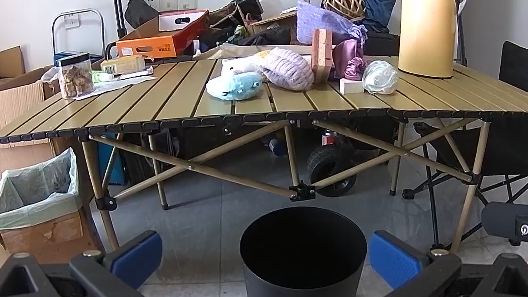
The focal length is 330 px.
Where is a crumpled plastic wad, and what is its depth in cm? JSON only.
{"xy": [380, 76], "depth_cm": 51.2}
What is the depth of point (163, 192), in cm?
106.4
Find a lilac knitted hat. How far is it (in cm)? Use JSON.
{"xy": [289, 74], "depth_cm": 53.0}
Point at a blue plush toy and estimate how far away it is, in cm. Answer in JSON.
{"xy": [234, 86], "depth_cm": 49.4}
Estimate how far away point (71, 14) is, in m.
1.28
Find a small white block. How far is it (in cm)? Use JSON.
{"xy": [350, 86], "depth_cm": 53.7}
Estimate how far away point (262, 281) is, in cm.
45.5
